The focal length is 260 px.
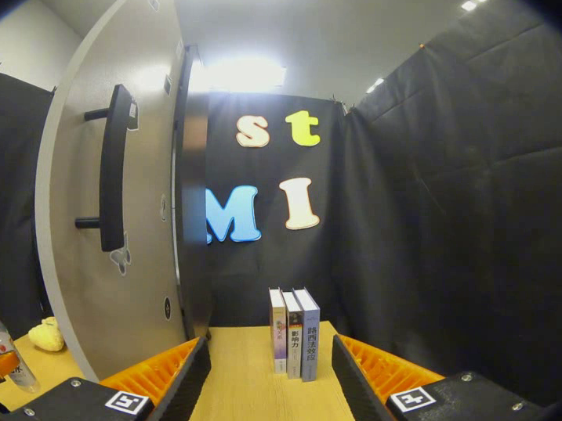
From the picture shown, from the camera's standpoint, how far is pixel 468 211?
0.486m

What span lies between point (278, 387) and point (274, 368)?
6.9 centimetres

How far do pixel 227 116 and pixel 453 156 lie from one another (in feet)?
3.021

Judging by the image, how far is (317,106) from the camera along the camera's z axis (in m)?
1.146

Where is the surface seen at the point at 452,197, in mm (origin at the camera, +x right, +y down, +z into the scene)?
(444, -47, 539)

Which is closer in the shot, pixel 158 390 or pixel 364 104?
pixel 158 390

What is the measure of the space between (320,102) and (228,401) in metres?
1.351

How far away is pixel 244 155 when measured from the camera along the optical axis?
3.360 feet

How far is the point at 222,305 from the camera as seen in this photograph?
2.873 feet

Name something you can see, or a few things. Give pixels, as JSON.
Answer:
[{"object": "bottle", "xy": [1, 347]}]

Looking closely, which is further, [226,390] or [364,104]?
[364,104]

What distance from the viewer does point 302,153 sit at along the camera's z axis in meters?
1.060

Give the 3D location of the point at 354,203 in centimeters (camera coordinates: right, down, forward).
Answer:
(28.6, -3.5, 94.5)

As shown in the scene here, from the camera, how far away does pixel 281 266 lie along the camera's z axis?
0.932 metres

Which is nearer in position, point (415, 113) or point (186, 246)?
point (186, 246)

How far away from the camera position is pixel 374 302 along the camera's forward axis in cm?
77.2

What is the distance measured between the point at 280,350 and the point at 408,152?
2.399ft

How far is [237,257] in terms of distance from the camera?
92.7 cm
